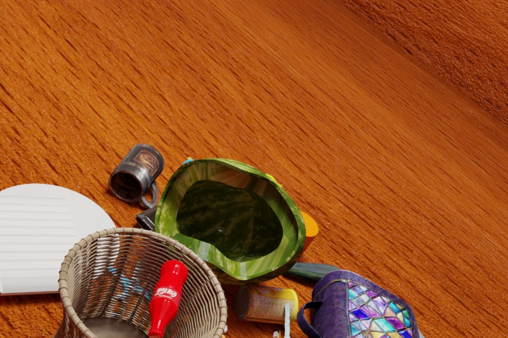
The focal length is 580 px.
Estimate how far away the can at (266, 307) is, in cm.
106.3
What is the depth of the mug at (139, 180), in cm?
117.5
